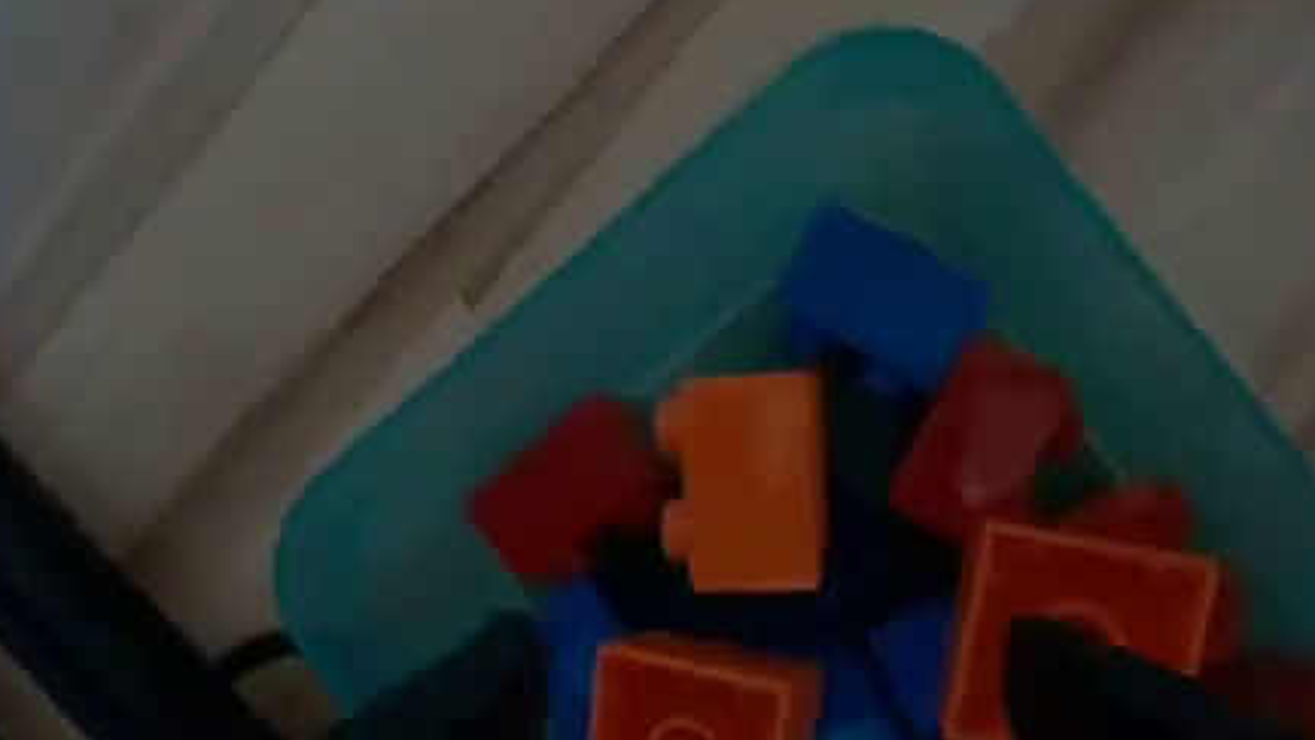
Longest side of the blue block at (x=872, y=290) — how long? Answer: My estimate is 3.1cm.
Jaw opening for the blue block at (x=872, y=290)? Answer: My estimate is 1.9cm.
